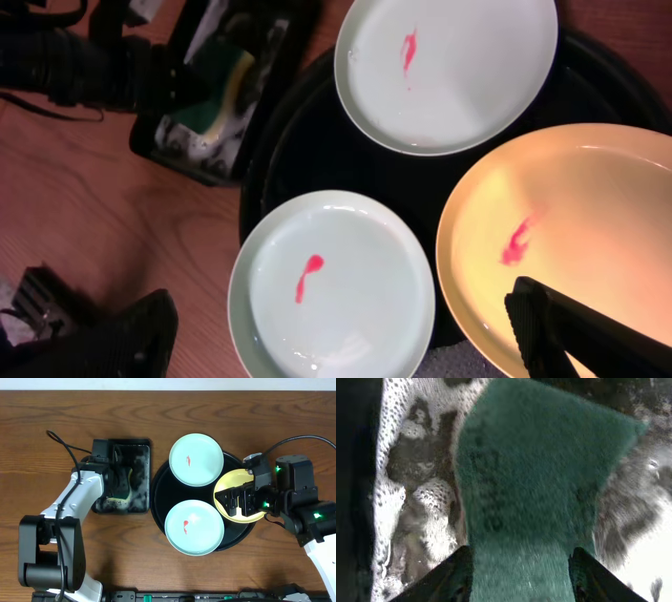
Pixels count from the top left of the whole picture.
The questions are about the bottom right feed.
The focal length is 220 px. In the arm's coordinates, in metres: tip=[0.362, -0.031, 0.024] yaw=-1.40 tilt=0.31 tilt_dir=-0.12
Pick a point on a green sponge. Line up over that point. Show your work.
Green sponge: pixel (533, 475)
Spot straight below the gripper: (517, 548)
Gap right in the image ~ 0.007 m
Gap up in the image ~ 0.035 m
Image right, in the arm's axes = (cos(yaw), sin(yaw)) = (cos(-1.40), sin(-1.40)) = (0.170, -0.985)
Image up, in the arm's axes = (-sin(yaw), cos(yaw)) = (0.985, 0.170)
Move = gap right * image right + gap up * image up = 0.007 * (0.170, -0.985) + 0.035 * (0.985, 0.170) = (0.036, -0.001) m
Goal = tip + move = (0.362, -0.031) + (0.036, -0.001) = (0.398, -0.032) m
Length of the move = sqrt(0.036**2 + (-0.001)**2) = 0.036 m
Lined up before the move (within 0.02 m)? 0.036 >= 0.02, so no
